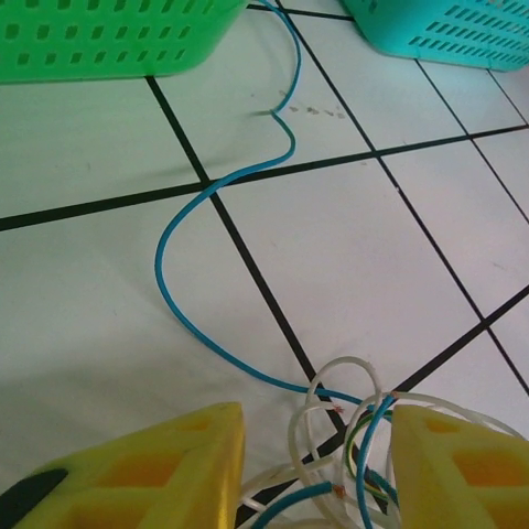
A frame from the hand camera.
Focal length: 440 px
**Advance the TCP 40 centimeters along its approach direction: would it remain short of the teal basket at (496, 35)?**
no

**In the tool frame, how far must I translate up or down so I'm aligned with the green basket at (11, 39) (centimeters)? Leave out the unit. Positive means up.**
7.6

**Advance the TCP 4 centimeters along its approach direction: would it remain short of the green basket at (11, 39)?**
yes

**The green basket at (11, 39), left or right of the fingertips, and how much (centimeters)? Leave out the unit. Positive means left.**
8.1

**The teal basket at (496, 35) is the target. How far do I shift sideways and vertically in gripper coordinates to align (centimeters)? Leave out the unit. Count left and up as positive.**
-12.4, 8.3

